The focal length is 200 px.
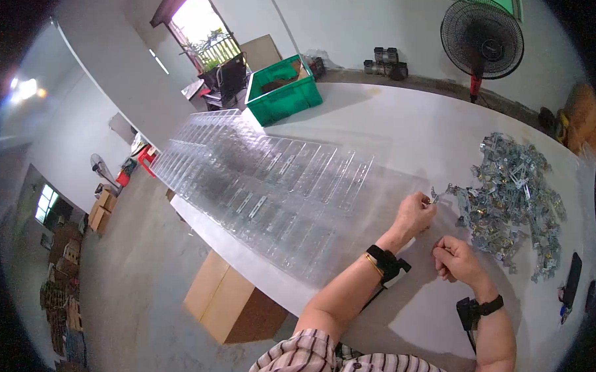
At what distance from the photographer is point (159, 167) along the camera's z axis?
27.78 inches

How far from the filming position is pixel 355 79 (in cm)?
239.2

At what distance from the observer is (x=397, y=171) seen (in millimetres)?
512

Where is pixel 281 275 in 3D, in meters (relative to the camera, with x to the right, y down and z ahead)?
(-0.044, 0.238, 0.502)

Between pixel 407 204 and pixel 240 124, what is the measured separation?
59.3 centimetres

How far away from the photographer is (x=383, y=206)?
0.481m

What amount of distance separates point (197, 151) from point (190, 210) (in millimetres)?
328

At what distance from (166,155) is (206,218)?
336 millimetres

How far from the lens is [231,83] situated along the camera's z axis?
2.365m

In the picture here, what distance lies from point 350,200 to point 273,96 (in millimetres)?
549

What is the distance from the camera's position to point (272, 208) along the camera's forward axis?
531 mm

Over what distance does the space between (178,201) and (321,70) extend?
2.577 meters

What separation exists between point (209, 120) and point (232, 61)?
1.811 meters

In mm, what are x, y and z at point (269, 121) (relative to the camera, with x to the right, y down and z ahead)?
(-127, -290, 879)

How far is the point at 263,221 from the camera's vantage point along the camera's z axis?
1.718 feet

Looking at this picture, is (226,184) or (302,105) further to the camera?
(302,105)

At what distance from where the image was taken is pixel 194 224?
74.7 centimetres

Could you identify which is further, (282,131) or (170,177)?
(282,131)

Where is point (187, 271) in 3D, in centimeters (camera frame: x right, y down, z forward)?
(-83.9, 64.2, 127.6)

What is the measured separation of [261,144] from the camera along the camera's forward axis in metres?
0.703

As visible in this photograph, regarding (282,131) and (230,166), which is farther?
(282,131)
